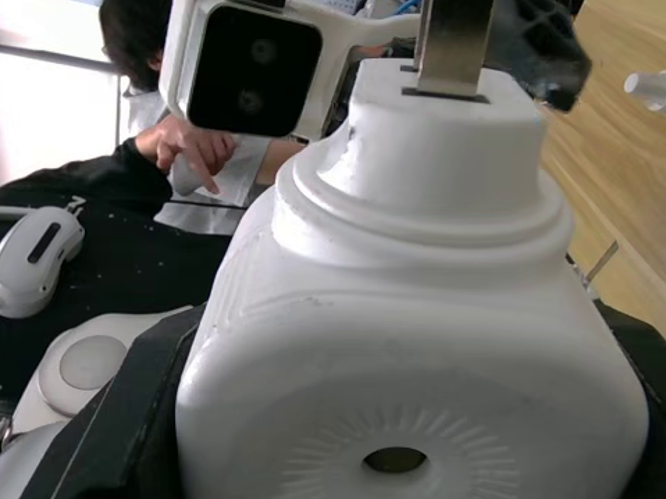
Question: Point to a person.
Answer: 167,134

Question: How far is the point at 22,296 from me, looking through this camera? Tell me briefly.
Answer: Looks like 25 inches.

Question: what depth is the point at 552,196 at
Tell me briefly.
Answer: 3 inches from the camera.

